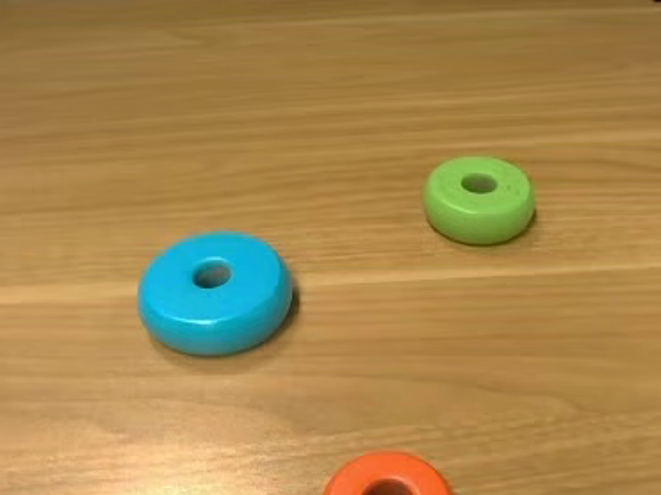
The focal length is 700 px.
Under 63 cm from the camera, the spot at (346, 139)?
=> Yes
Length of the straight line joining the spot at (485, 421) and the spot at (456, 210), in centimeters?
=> 10.6 cm
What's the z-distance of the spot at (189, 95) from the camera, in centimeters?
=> 45.1 cm
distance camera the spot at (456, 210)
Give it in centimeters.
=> 31.8 cm
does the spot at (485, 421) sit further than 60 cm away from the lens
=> No
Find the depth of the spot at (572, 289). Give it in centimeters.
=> 29.9 cm
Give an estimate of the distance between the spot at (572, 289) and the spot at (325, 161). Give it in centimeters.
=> 15.4 cm
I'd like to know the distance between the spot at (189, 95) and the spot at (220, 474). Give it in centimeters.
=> 28.0 cm
